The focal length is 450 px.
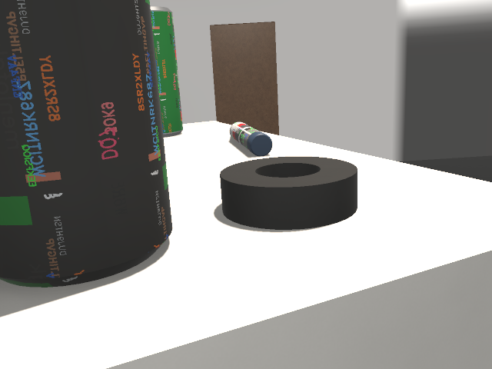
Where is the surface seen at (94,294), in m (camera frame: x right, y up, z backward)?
(-0.049, -0.036, -0.147)

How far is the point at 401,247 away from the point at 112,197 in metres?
0.11

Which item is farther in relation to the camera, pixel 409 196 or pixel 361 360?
pixel 409 196

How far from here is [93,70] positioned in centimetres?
13.9

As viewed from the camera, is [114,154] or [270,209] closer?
[114,154]

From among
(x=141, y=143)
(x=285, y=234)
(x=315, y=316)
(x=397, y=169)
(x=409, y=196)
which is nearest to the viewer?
(x=315, y=316)

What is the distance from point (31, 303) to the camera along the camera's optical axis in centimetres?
14.4

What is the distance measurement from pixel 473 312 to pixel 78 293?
5.48 inches

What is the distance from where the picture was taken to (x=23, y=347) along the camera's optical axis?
121mm

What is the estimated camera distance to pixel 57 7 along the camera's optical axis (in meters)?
0.13

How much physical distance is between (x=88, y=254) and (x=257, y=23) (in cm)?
297.6

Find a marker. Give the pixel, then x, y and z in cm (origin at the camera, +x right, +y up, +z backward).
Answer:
(251, 138), at (0.4, 3.6, -35.3)

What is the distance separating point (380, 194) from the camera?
0.784 feet

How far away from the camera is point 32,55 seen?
131 mm

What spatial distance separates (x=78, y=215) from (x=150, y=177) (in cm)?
2.9

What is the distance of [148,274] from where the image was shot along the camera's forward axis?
160 mm

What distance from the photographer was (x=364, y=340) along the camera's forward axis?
5.69 inches

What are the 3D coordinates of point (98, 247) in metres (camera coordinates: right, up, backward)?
(-0.049, -0.021, -0.150)
